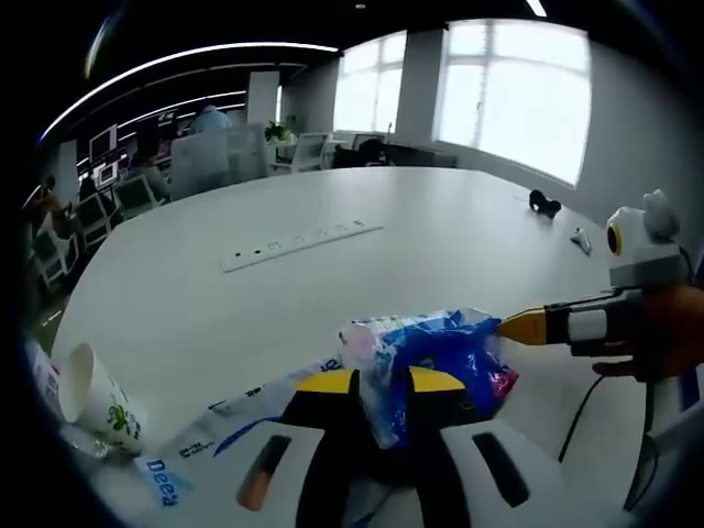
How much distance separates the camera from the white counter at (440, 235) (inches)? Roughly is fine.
17 inches
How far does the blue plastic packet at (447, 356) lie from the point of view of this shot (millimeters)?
152 millimeters
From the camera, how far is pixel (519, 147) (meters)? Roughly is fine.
1.73 meters
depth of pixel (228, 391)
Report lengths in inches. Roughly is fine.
6 inches
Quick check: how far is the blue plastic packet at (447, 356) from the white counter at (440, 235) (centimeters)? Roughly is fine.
32 centimeters
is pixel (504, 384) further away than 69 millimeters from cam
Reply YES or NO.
YES
